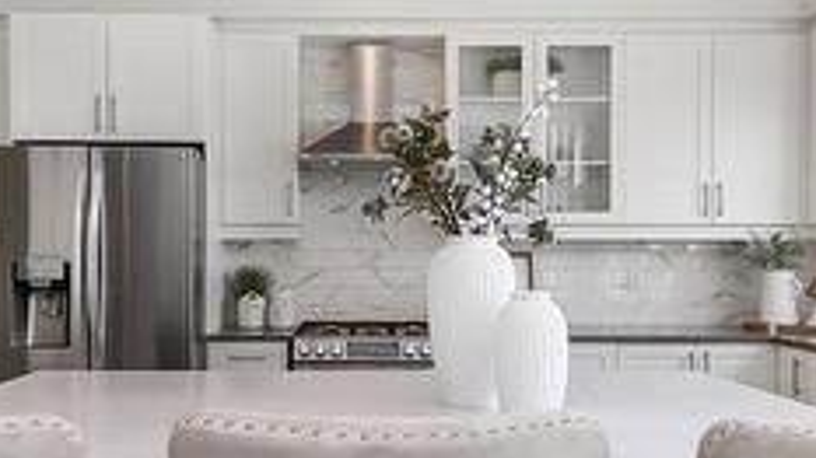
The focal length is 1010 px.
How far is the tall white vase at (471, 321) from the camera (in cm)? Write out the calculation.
Edge pixels: (471, 234), (471, 409)
True size ≈ 36.9 cm
Apparent size = 409 - 234 = 175 px
Distance = focal length * true size / apparent size = 1010 * 36.9 / 175 = 213.0 cm
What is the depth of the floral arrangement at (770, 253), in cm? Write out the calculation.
Edge pixels: (742, 251), (805, 251)
True size ≈ 28.9 cm
Apparent size = 805 - 742 = 63 px
Distance = focal length * true size / apparent size = 1010 * 28.9 / 63 = 463.3 cm
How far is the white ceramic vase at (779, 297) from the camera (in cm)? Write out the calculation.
Edge pixels: (779, 269), (779, 326)
True size ≈ 25.7 cm
Apparent size = 326 - 269 = 57 px
Distance = focal length * true size / apparent size = 1010 * 25.7 / 57 = 455.4 cm
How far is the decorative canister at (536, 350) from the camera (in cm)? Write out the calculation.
Edge pixels: (531, 289), (531, 413)
True size ≈ 23.4 cm
Apparent size = 413 - 289 = 124 px
Distance = focal length * true size / apparent size = 1010 * 23.4 / 124 = 190.6 cm
